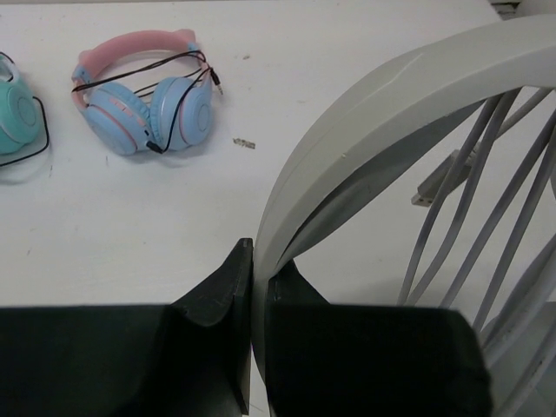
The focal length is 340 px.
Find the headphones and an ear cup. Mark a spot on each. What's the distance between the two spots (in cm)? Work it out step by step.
Headphones: pixel (176, 123), depth ≈ 38.5 cm
Ear cup: pixel (116, 115), depth ≈ 37.0 cm
Difference across the image ≈ 6.2 cm
Depth difference = 38.5 - 37.0 = 1.5 cm
Straight-line distance = √(difference across the image² + depth difference²) = √(6.2² + 1.5²) = 6.4 cm
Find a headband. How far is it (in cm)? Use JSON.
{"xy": [95, 60], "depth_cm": 46.1}
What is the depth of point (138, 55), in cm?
49.3
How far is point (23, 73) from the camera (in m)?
0.468
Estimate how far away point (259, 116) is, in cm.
48.1
